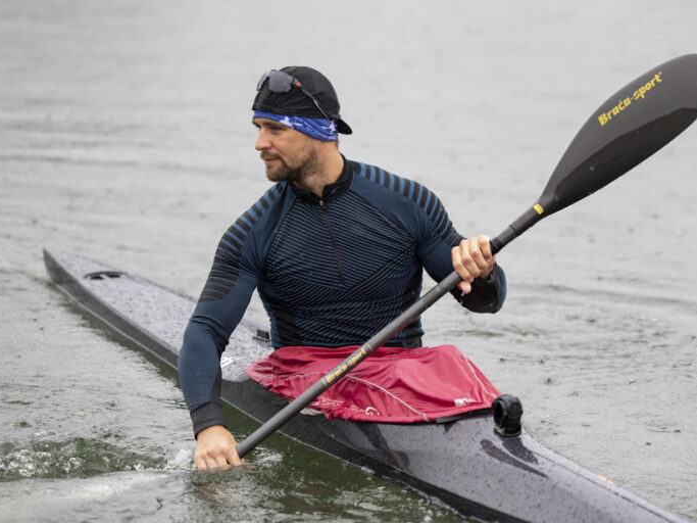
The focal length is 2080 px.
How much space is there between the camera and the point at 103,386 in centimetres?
1220

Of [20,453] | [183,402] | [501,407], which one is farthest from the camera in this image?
[183,402]

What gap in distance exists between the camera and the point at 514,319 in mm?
15187

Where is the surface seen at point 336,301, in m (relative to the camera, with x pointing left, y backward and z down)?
(0.05, -9.25, 0.18)

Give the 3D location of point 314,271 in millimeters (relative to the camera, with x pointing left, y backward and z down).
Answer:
(148, -9132, 43)

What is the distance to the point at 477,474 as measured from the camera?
26.5 feet

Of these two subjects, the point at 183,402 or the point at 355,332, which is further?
the point at 183,402

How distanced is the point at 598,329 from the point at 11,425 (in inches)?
210

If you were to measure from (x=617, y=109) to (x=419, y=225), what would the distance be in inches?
39.0

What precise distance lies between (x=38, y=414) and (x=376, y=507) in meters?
3.04

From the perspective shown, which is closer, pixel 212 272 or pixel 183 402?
pixel 212 272

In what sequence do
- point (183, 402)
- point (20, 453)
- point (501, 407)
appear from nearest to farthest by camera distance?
1. point (501, 407)
2. point (20, 453)
3. point (183, 402)

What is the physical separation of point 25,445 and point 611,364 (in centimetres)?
461

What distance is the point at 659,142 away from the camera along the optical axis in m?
9.06

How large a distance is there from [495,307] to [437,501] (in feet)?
3.45

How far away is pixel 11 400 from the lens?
37.7ft

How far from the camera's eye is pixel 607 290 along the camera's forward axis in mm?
16449

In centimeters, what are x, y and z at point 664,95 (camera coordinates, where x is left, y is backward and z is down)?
(-134, -880, -70)

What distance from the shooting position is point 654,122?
29.2 feet

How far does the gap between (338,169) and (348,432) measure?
116 cm

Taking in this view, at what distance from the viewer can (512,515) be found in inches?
306

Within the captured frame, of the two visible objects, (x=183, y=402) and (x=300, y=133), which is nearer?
(x=300, y=133)

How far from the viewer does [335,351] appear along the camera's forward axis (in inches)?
363
